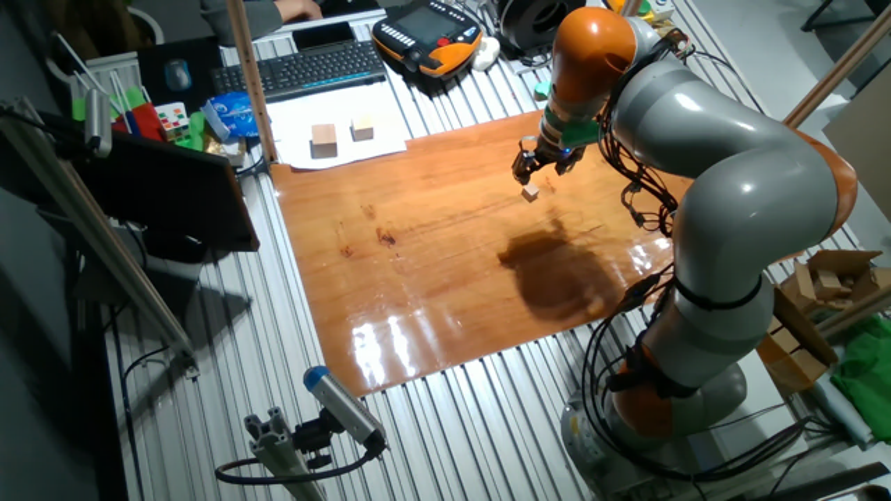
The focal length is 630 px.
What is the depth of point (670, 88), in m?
0.837
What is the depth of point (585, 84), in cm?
99.7
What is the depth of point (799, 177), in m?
0.707
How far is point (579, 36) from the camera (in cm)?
95.1
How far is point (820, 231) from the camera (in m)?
0.716
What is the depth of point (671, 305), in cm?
89.3
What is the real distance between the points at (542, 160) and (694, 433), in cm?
57.5
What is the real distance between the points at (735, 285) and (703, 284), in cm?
3.6
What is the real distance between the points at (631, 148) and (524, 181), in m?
0.434
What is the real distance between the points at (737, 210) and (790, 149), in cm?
11.3
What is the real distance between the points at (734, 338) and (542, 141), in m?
0.535
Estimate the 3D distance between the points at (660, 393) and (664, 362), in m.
0.048
